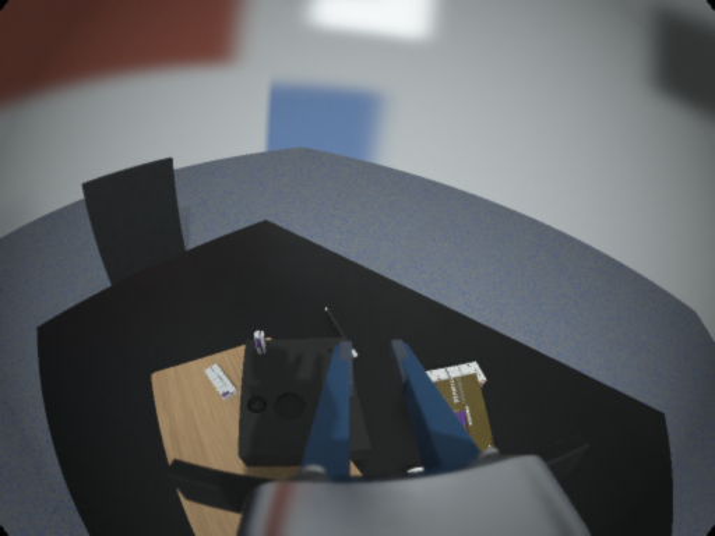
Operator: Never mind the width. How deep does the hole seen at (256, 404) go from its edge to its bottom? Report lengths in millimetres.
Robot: 18 mm
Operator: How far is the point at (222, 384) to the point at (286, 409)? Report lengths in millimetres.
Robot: 109 mm
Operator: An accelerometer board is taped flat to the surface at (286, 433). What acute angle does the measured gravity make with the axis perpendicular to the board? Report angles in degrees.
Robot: 0°
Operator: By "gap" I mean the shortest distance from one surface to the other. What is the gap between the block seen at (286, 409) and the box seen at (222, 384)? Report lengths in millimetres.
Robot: 15 mm
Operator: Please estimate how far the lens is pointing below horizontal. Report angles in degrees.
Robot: 33°
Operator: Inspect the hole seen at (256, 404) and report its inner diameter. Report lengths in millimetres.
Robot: 25 mm
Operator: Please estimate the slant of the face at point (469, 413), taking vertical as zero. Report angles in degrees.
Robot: 68°
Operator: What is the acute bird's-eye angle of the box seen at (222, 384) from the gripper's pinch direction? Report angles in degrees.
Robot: 42°
